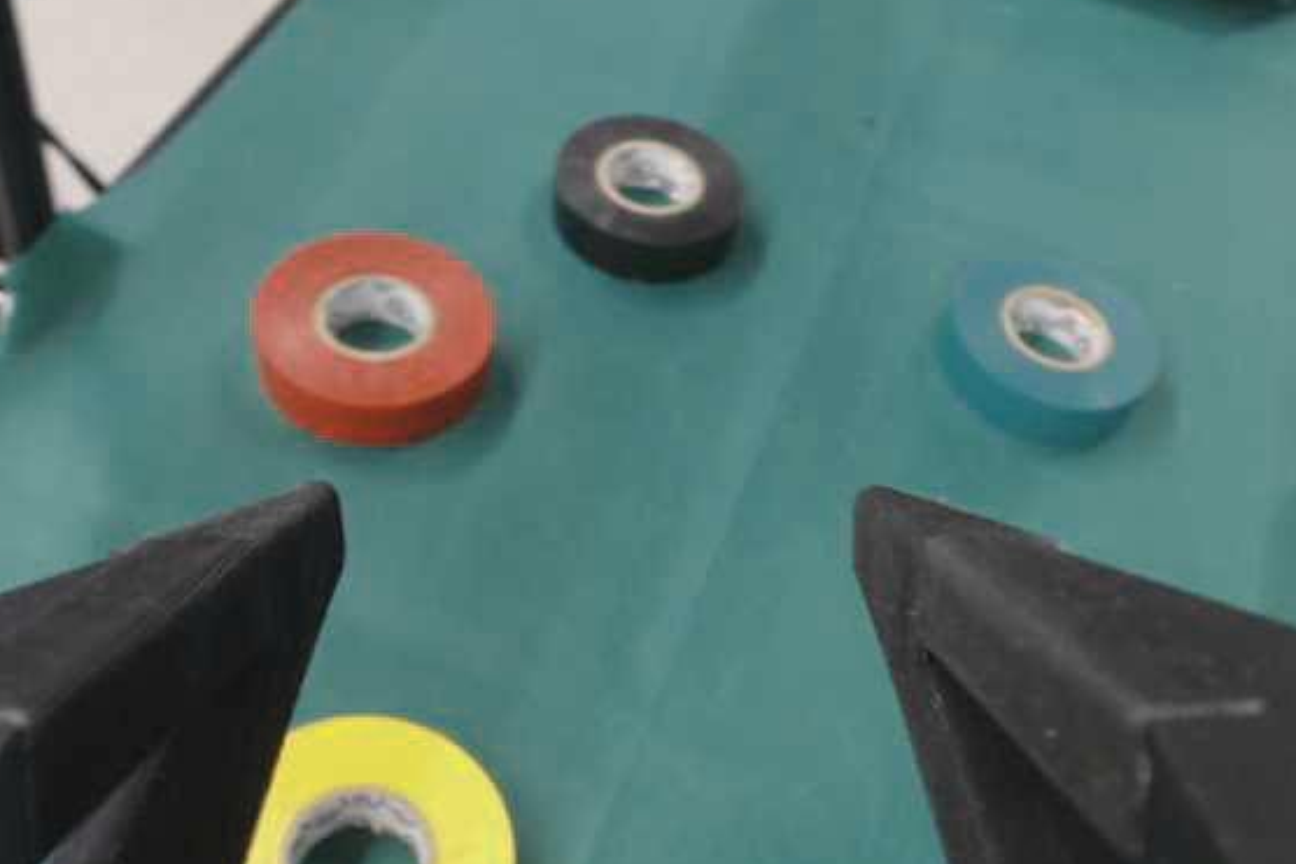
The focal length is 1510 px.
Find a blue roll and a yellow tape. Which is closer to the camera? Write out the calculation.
Blue roll: pixel (1047, 348), depth ~ 49.3 cm
Yellow tape: pixel (360, 772), depth ~ 35.3 cm
Depths: 35.3 < 49.3
Closer: yellow tape
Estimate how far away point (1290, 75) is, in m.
0.620
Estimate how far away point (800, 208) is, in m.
0.523
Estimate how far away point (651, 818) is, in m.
0.375
